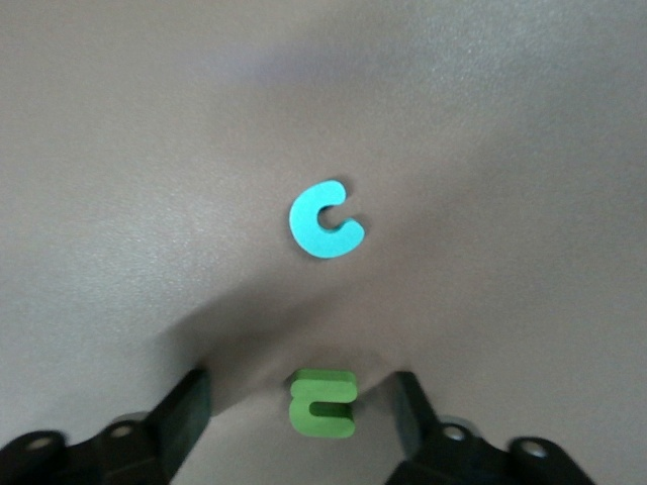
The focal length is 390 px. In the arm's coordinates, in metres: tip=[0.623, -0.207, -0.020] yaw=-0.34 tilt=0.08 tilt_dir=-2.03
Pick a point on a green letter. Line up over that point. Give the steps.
Green letter: pixel (324, 402)
Going straight down, the gripper lands at: (302, 394)
Offset right in the picture ≈ 0.010 m
Offset up in the picture ≈ 0.006 m (measured in the arm's xy plane; from this camera angle, the point appears below the landing spot)
Picture right, in the arm's axes = (cos(yaw), sin(yaw)) = (cos(-0.34), sin(-0.34)) = (0.943, -0.333)
Picture up, in the arm's axes = (-sin(yaw), cos(yaw)) = (0.333, 0.943)
Move = offset right · picture right + offset up · picture up = 0.010 · (0.943, -0.333) + 0.006 · (0.333, 0.943) = (0.011, 0.002) m
Goal = tip + move = (0.623, -0.207) + (0.011, 0.002) = (0.634, -0.205) m
Length of the move = √(0.011² + 0.002²) = 0.011 m
Already lined up (within 0.02 m)? 0.011 < 0.02, so yes
